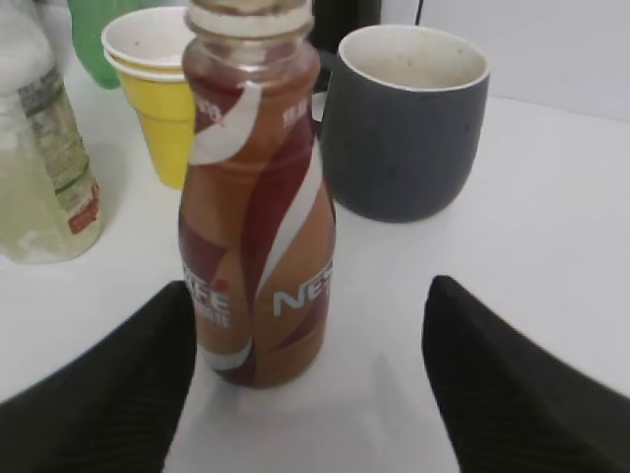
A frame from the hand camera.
Q1. Would it be wrong to deny that the cup is to the left of the bottle at pixel column 257, row 214, from the camera's perspective?
A1. No.

Q2. To stretch a string straight from the camera to one object, which needs the longer string, the cup or the bottle at pixel column 257, row 214?
A2. The cup.

Q3. For an arm entering from the left edge of the camera's view, which of the cup or the bottle at pixel column 257, row 214 is first in line?
A3. The bottle.

Q4. If the camera may only move in a straight line, which of the cup or the bottle at pixel column 257, row 214 is the shorter trip to bump?
A4. The bottle.

